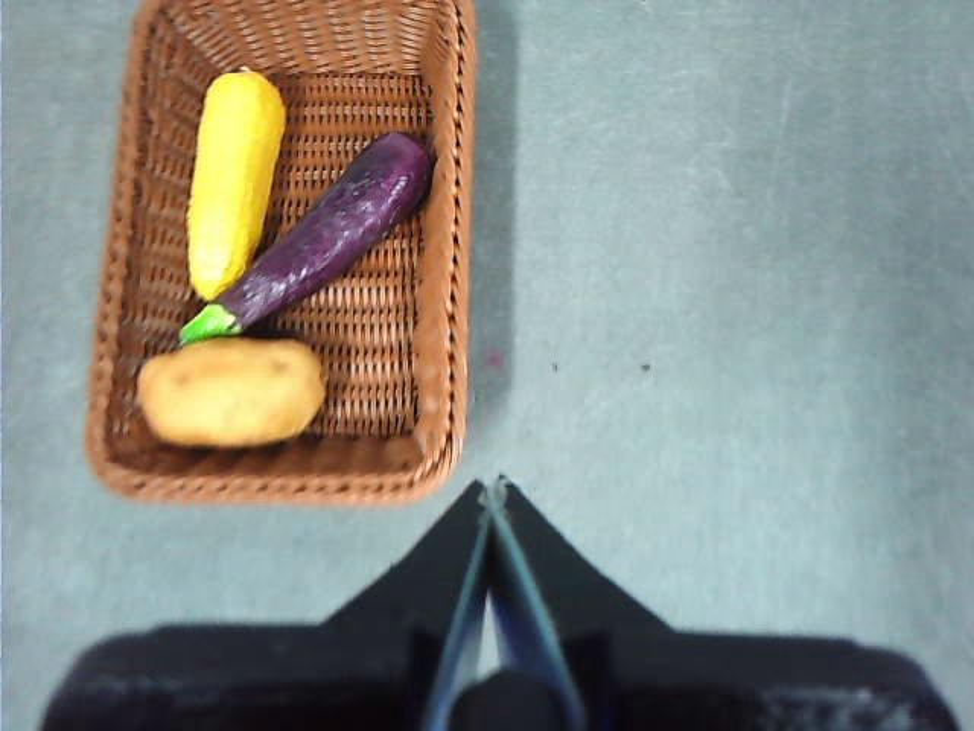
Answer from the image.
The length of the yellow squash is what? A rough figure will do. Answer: Approximately 0.13 meters
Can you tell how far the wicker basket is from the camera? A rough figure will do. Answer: Approximately 0.38 meters
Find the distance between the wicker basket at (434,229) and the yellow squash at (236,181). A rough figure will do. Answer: Approximately 0.11 meters
